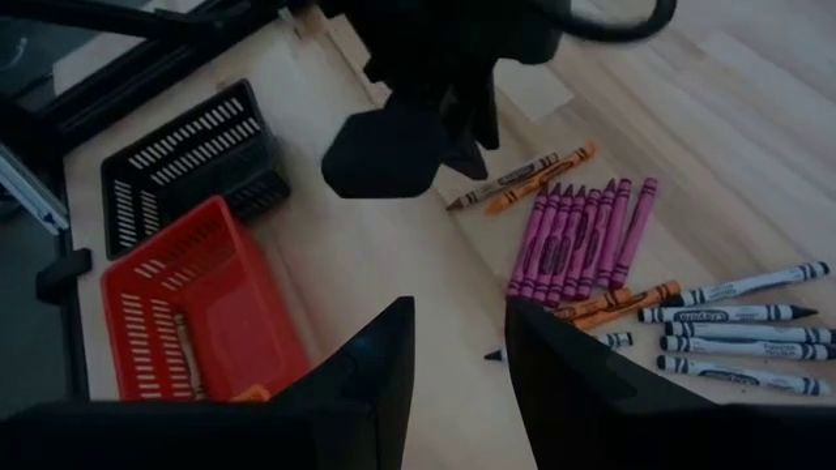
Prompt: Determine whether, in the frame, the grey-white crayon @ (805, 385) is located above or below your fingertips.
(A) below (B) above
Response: A

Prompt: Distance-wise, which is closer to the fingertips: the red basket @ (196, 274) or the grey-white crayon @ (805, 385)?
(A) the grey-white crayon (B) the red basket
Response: A

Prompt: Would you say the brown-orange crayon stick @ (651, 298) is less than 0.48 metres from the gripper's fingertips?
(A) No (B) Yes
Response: B

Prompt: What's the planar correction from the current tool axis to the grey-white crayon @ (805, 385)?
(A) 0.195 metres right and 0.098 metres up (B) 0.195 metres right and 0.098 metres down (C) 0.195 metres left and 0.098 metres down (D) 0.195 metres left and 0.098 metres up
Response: B

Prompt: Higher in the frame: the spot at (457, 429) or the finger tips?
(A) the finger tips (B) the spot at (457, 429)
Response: A

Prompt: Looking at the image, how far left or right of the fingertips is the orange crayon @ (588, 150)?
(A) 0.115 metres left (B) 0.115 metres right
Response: B

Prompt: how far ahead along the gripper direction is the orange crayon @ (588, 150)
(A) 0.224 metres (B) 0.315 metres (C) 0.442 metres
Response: A

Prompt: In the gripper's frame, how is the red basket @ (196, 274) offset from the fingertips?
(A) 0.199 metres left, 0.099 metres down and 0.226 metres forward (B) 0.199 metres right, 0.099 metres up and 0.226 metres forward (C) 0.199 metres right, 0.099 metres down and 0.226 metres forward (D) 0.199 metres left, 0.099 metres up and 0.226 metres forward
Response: A

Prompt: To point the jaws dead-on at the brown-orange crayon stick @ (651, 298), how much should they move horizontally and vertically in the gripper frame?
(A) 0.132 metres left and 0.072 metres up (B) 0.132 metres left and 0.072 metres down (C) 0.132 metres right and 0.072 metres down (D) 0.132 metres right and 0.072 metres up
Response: C

